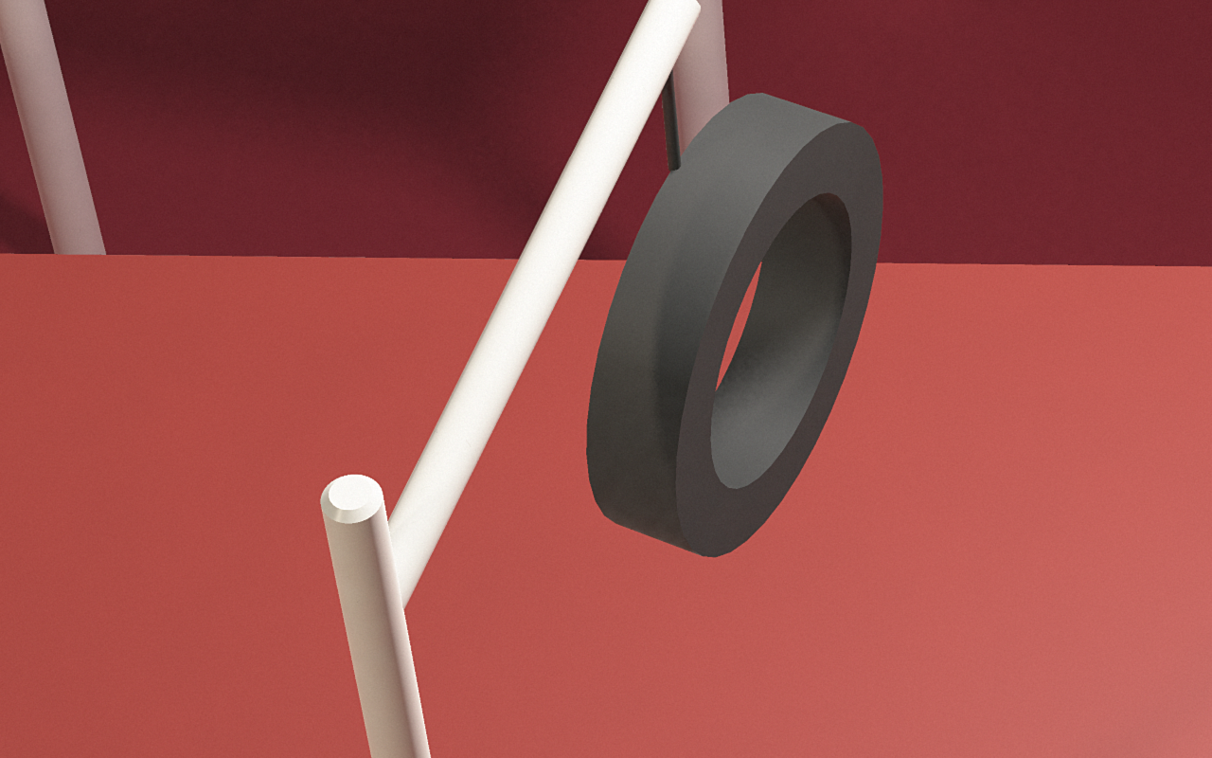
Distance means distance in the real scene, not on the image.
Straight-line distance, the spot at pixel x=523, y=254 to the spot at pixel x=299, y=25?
Roughly 1.59 meters
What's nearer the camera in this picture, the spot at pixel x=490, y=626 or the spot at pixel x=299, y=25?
The spot at pixel x=490, y=626
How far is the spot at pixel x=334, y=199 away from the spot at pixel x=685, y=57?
Roughly 0.39 meters
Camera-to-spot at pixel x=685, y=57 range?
Roughly 2.07 meters
